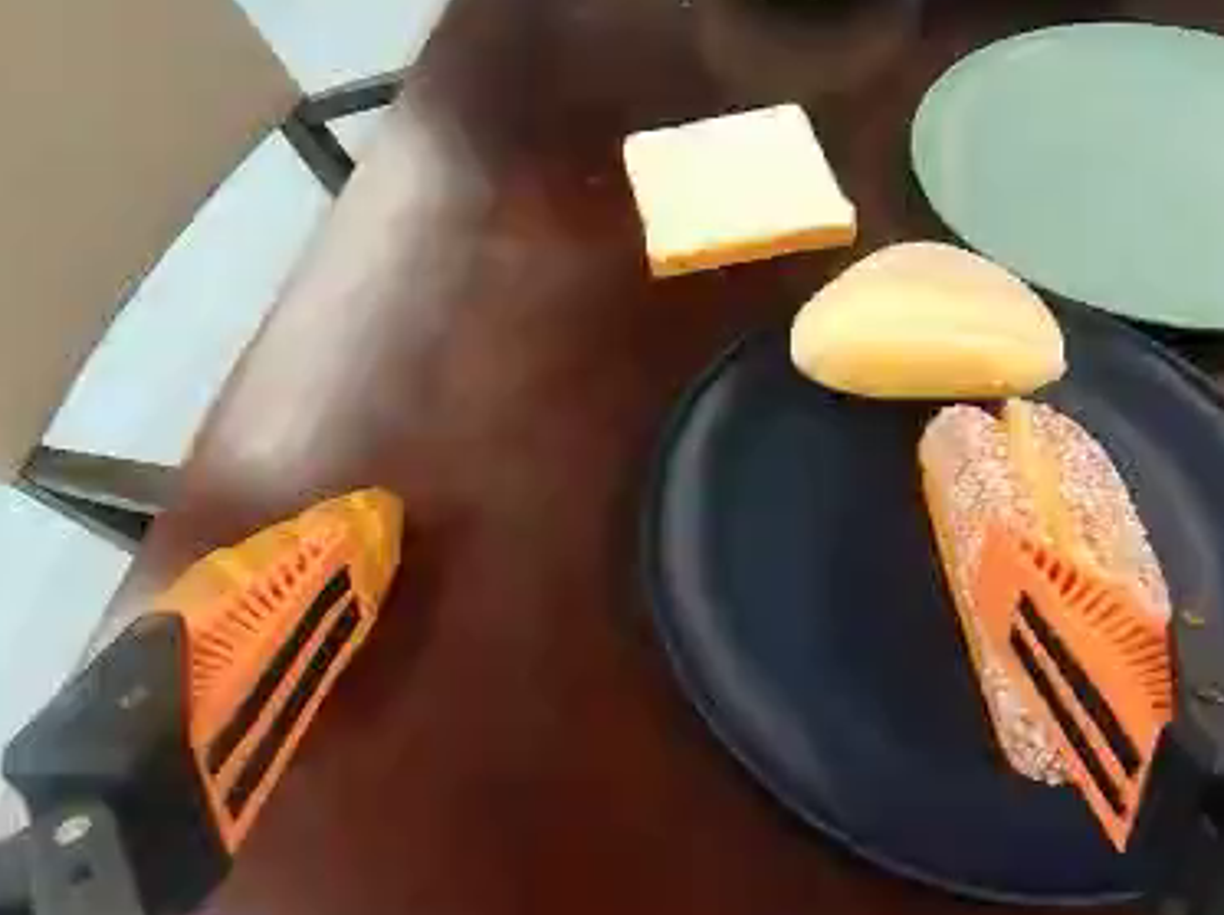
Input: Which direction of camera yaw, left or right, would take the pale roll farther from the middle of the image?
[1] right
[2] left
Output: 2
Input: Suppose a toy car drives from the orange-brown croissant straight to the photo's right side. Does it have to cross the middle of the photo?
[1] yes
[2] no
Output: 1
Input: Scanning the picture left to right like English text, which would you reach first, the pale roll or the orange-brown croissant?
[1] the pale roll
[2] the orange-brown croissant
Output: 2
